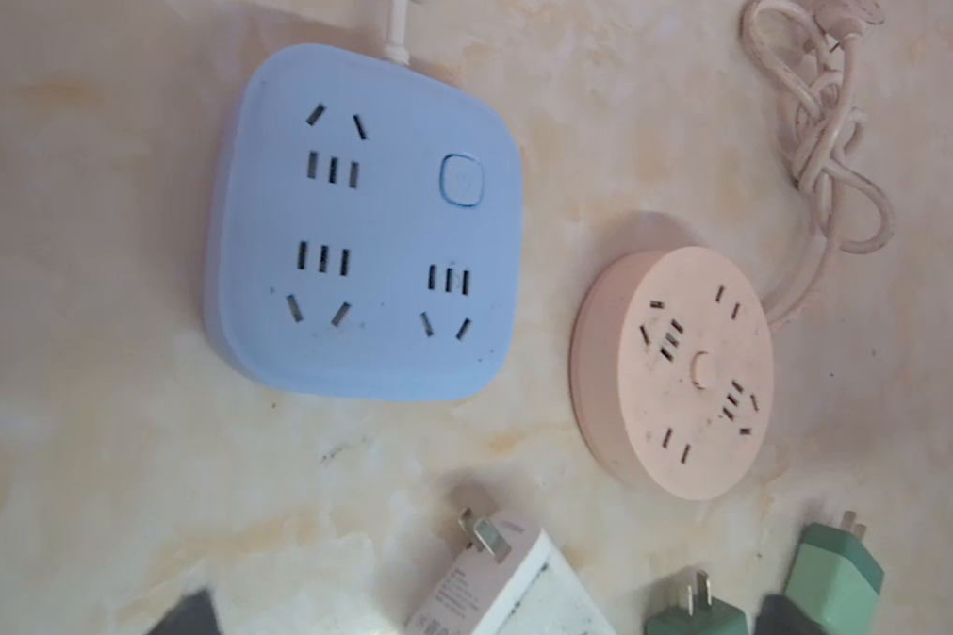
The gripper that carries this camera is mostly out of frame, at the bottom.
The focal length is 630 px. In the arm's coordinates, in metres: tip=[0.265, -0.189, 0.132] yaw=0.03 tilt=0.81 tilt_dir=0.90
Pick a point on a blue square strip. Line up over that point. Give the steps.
Blue square strip: pixel (366, 225)
Spot straight below the gripper: (261, 485)
Gap right in the image ≈ 0.019 m
Gap up in the image ≈ 0.073 m
Image right, in the arm's axes = (cos(yaw), sin(yaw)) = (cos(0.03), sin(0.03)) = (1.000, 0.030)
Image up, in the arm's axes = (-sin(yaw), cos(yaw)) = (-0.030, 1.000)
Move = gap right * image right + gap up * image up = 0.019 * (1.000, 0.030) + 0.073 * (-0.030, 1.000) = (0.017, 0.074) m
New position = tip + move = (0.265, -0.189) + (0.017, 0.074) = (0.282, -0.115) m
Length of the move = sqrt(0.017^2 + 0.074^2) = 0.076 m
Already lined up (within 0.02 m)? 0.076 >= 0.02, so no
